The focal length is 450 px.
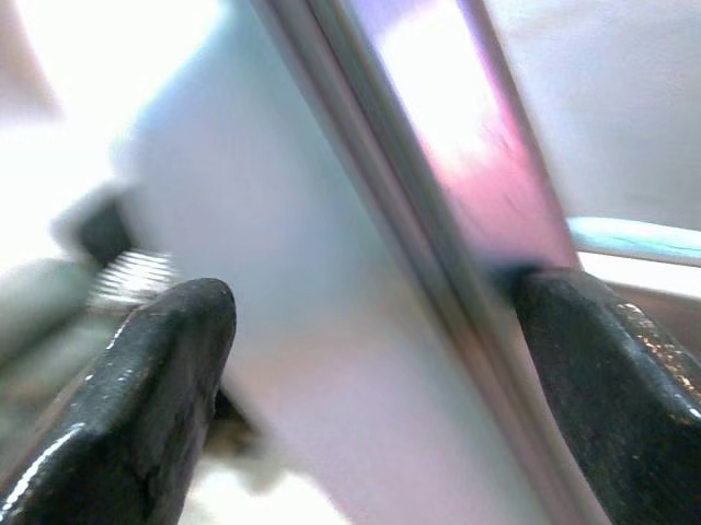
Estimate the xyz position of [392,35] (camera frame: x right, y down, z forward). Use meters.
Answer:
(0.008, -0.041, 0.082)

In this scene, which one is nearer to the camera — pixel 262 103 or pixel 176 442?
pixel 176 442

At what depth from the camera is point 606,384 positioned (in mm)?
69

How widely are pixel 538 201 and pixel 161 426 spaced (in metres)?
0.086

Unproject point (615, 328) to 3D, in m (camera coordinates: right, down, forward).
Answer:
(0.040, 0.011, 0.068)

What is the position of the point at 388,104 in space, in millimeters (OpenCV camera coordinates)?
(7, -29, 85)

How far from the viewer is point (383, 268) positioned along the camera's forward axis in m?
0.101

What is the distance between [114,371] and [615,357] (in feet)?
0.237

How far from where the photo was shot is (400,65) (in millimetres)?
83

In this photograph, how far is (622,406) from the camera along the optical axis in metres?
0.065

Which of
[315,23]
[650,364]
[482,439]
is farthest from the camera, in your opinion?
[482,439]

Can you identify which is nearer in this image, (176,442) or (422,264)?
(176,442)

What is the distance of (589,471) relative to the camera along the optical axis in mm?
71

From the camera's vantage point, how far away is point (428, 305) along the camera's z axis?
9.9 cm

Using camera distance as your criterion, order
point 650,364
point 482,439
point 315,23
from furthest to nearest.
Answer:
point 482,439 → point 315,23 → point 650,364

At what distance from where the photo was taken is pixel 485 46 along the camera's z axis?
9.1 centimetres

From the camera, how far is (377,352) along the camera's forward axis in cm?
12.1

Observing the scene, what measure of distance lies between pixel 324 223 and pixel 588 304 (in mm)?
58

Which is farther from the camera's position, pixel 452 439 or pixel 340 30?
pixel 452 439

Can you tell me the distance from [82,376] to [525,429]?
0.094 meters

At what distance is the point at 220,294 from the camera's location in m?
0.092

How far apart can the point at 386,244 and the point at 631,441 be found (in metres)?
0.054

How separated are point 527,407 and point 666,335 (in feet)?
0.151
